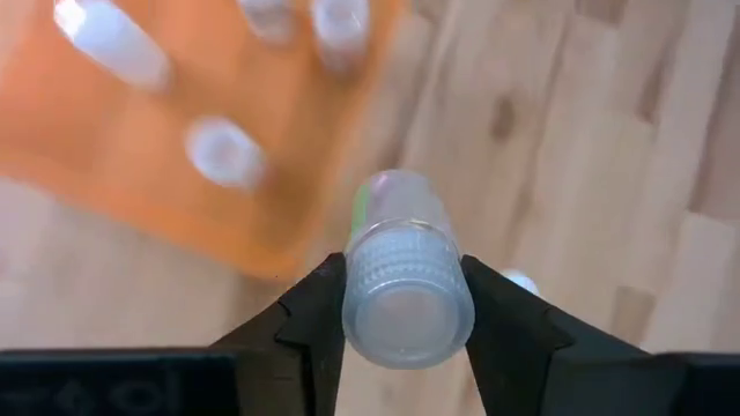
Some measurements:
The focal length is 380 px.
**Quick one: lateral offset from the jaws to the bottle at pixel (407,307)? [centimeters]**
0.2 cm to the left

